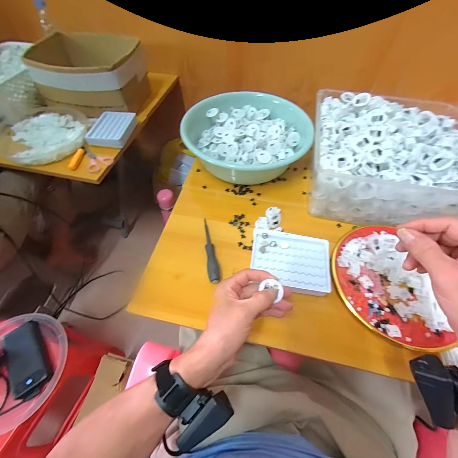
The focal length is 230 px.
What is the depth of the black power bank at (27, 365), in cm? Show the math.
Opposite edges: (14, 329), (35, 396)
Actual span across the view ≈ 16.1 cm
Span in pixels = √((35 − 14)² + (396 − 329)²) = 70 px
Depth = focal length × actual span / span in pixels = 230 × 16.1 / 70 = 52.9 cm
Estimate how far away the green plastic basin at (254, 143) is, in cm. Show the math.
Opposite edges: (180, 137), (314, 137)
Actual span across the view ≈ 35.5 cm
Span in pixels = 314 − 180 = 134 px
Depth = focal length × actual span / span in pixels = 230 × 35.5 / 134 = 60.9 cm
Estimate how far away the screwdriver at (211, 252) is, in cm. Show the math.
Opposite edges: (205, 220), (215, 284)
Actual span across the view ≈ 12.6 cm
Span in pixels = √((215 − 205)² + (284 − 220)²) = 65 px
Depth = focal length × actual span / span in pixels = 230 × 12.6 / 65 = 44.6 cm
